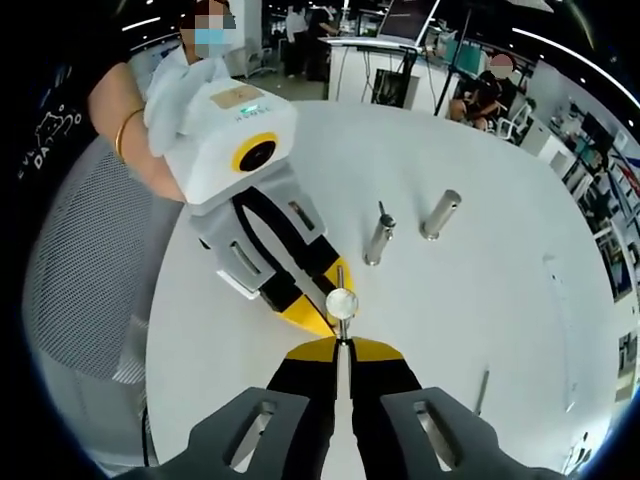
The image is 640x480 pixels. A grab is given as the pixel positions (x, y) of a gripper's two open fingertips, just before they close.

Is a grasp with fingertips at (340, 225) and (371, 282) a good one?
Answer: No

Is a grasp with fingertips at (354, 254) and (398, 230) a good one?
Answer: Yes

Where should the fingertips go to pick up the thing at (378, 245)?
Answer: [[356, 221], [401, 266]]

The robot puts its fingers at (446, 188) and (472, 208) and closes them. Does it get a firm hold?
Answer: No

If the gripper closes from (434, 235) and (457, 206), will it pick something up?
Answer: Yes

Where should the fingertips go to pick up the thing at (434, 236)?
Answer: [[426, 203], [455, 226]]

